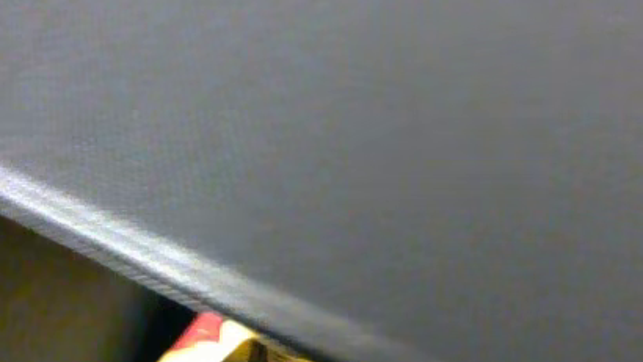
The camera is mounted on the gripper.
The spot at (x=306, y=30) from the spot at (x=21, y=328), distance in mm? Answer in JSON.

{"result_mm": 83}

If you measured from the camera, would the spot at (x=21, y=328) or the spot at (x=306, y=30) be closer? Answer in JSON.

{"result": "spot at (x=306, y=30)"}

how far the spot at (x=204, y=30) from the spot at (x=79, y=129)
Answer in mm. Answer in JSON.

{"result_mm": 20}

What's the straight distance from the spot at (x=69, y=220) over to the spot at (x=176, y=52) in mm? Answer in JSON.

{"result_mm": 24}

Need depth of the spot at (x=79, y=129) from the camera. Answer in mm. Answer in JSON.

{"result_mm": 65}

